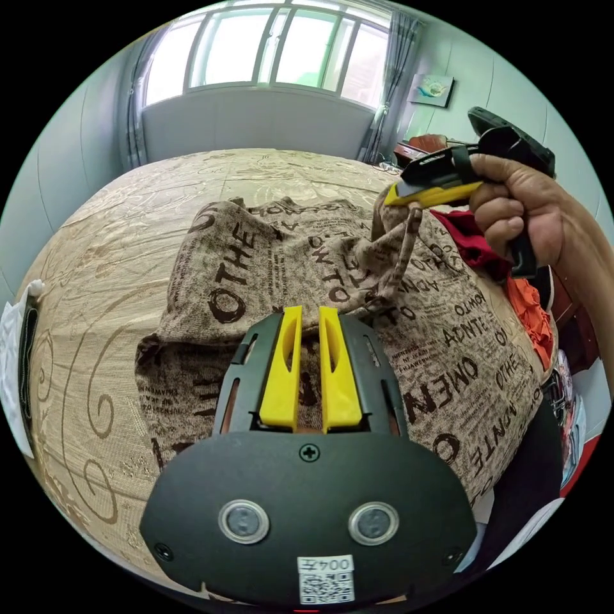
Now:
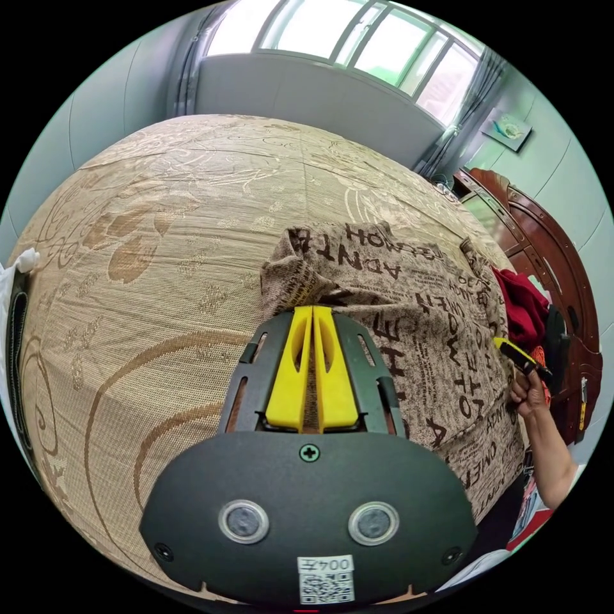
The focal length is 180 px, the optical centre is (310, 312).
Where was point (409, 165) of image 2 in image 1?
[350, 156]
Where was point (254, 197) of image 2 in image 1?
[182, 212]
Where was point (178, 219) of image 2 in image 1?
[134, 238]
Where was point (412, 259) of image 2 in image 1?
[308, 214]
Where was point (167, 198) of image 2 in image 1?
[127, 229]
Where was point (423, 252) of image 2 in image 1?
[323, 208]
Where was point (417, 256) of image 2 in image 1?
[315, 212]
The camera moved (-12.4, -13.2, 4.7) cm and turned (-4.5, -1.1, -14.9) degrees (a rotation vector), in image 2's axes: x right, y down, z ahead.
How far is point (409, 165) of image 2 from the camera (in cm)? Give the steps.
In image 1: (350, 156)
Lens distortion: too large to triangulate
Estimated depth ≈ 152.3 cm
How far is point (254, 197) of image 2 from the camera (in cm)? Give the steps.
In image 1: (182, 212)
Lens distortion: too large to triangulate
Estimated depth ≈ 24.3 cm
